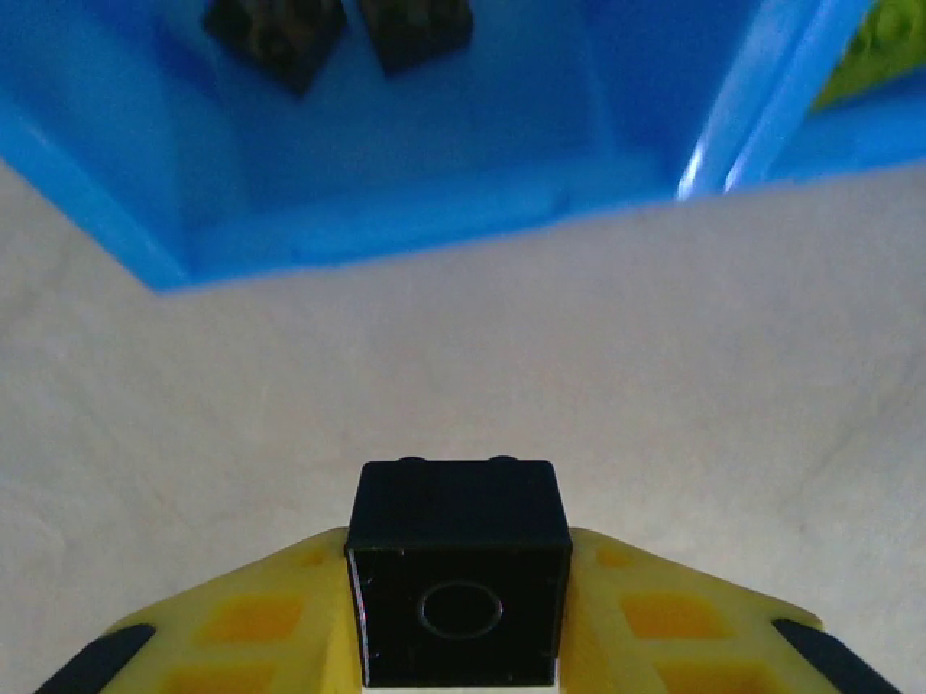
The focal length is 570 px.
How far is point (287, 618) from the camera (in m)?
0.070
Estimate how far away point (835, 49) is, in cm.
11.2
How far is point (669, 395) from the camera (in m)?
0.216
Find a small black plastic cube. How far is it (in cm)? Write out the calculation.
Pixel: (457, 550)
Edge pixels: (350, 572), (567, 572)
Span in pixels = 567 − 350 = 217 px
Physical span ≈ 3.0 cm
Depth = focal length × physical span / span in pixels = 570 × 3.0 / 217 = 7.9 cm
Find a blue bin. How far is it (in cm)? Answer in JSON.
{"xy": [580, 107], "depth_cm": 19.6}
